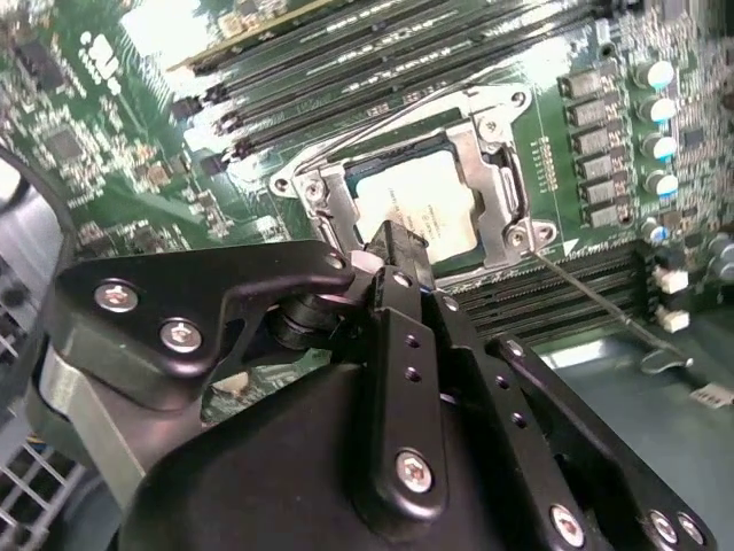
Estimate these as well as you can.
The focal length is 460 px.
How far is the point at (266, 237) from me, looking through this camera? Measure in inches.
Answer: It's 7.6 in away.
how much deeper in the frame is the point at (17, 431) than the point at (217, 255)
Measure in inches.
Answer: My estimate is 4.6 in.
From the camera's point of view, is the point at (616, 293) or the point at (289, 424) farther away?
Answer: The point at (616, 293) sits farther back.
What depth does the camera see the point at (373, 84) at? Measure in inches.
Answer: Approximately 6.4 in.
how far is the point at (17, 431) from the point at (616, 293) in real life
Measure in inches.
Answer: Straight line: 11.1 in.
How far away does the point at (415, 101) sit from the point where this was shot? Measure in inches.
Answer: The point at (415, 101) sits about 6.5 in away.
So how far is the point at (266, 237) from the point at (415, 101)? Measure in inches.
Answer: About 3.2 in, straight-line.
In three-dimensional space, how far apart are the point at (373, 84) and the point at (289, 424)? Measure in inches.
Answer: Roughly 5.1 in in a straight line.
